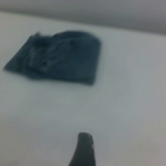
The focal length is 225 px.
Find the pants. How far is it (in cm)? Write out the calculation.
Pixel: (59, 57)
Opposite edges: (18, 50), (98, 59)
Span in pixels = √((98 - 18)² + (59 - 50)²) = 81 px
True span ≈ 26.4 cm
Distance = focal length × true span / span in pixels = 225 × 26.4 / 81 = 73.3 cm
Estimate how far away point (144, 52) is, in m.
0.71
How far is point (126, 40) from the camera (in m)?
0.76
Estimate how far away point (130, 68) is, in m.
0.68
